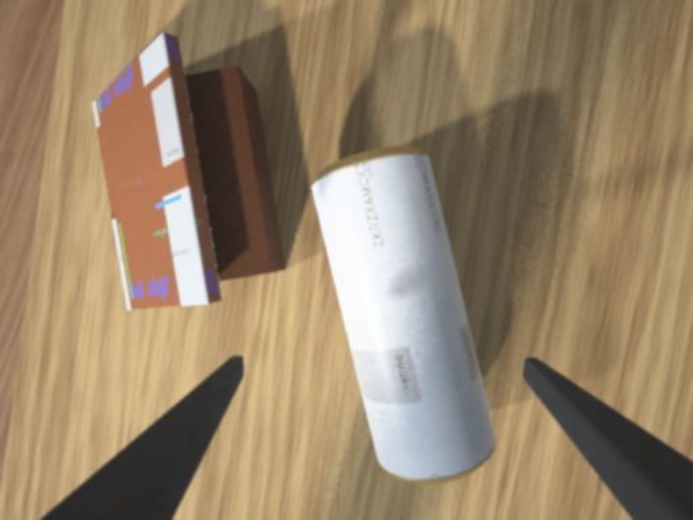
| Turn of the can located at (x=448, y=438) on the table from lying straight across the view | 76 degrees |
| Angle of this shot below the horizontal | 86 degrees |
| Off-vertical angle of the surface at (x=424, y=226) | 55 degrees |
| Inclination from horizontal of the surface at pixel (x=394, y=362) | 19 degrees |
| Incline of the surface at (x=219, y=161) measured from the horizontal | 0 degrees |
